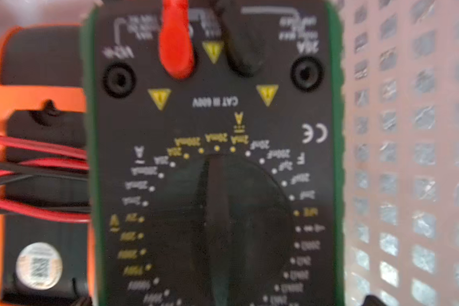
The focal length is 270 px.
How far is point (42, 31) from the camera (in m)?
0.124
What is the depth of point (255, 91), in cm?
8.0
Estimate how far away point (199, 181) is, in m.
0.083
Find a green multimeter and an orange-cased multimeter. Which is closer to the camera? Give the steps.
Green multimeter: at (216, 151), depth ≈ 8.1 cm
Orange-cased multimeter: at (38, 252), depth ≈ 11.8 cm
Comparison: 8.1 < 11.8
Closer to the camera: green multimeter
